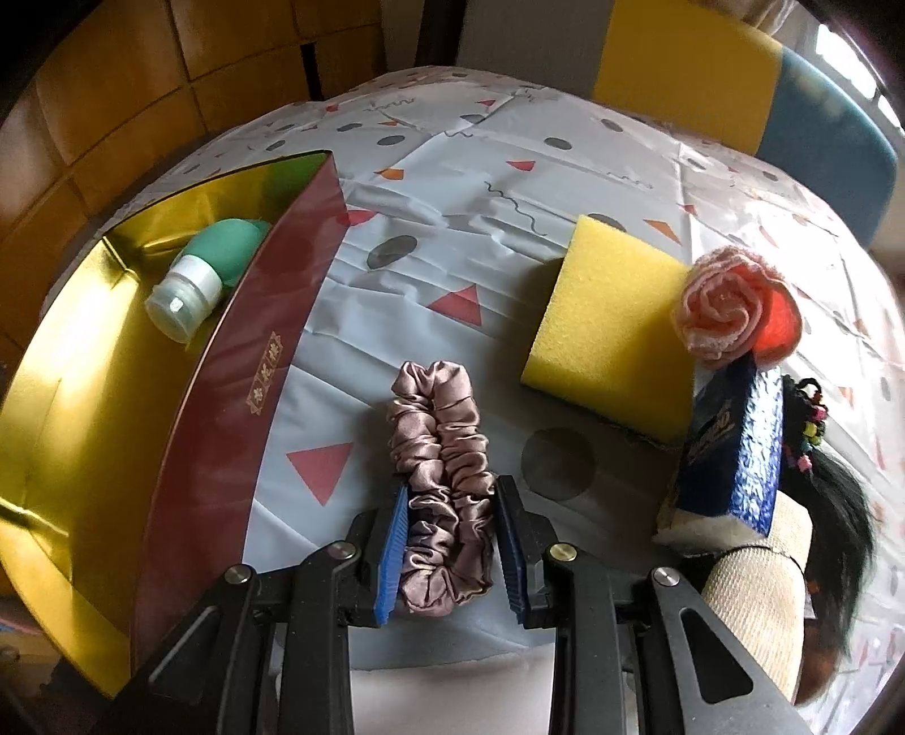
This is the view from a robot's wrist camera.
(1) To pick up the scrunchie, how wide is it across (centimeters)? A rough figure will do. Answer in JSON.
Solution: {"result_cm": 3}
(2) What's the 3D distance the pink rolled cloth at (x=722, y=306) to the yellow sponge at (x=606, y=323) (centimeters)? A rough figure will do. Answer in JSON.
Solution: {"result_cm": 5}
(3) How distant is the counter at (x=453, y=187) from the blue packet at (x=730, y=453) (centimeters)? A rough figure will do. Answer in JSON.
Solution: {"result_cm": 23}
